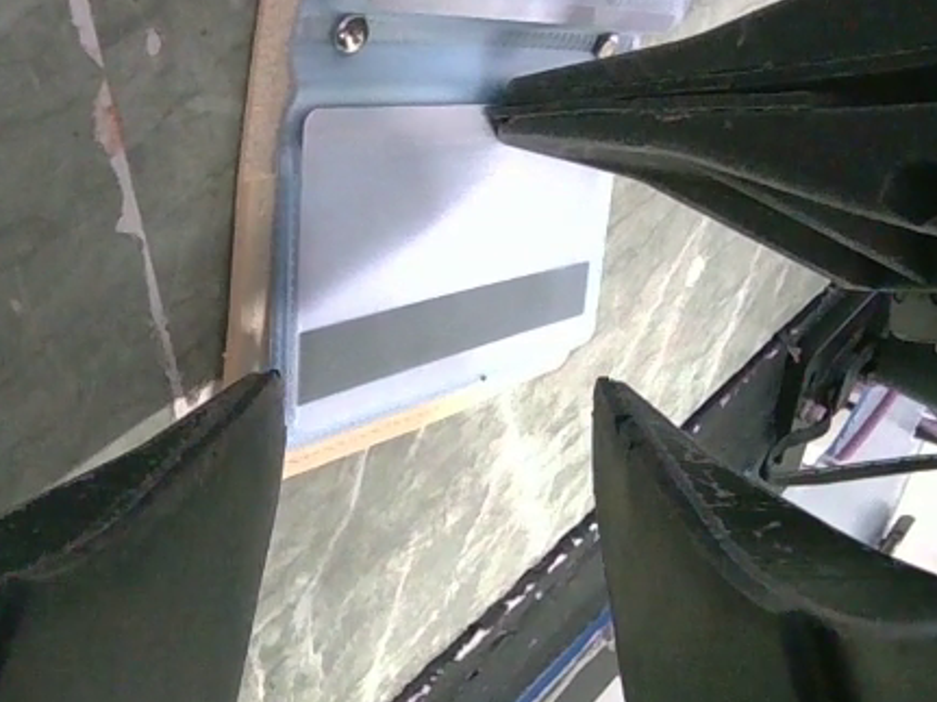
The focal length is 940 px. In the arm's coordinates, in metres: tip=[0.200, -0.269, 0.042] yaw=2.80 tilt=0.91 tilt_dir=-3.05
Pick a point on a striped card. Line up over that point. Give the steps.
Striped card: pixel (438, 268)
Going straight down, the gripper lands at: (331, 335)
Error right in the picture ≈ 0.027 m
Error up in the picture ≈ 0.003 m
Picture right, in the arm's axes = (cos(yaw), sin(yaw)) = (cos(2.80), sin(2.80)) = (-0.942, 0.335)
Picture up, in the arm's axes = (-sin(yaw), cos(yaw)) = (-0.335, -0.942)
Move = error right × picture right + error up × picture up = 0.027 × (-0.942, 0.335) + 0.003 × (-0.335, -0.942) = (-0.026, 0.006) m
Goal = tip + move = (0.200, -0.269) + (-0.026, 0.006) = (0.174, -0.263) m
Length of the move = √((-0.026)² + 0.006²) = 0.027 m
Lined up already (within 0.02 m)? 0.027 ≥ 0.02, so no
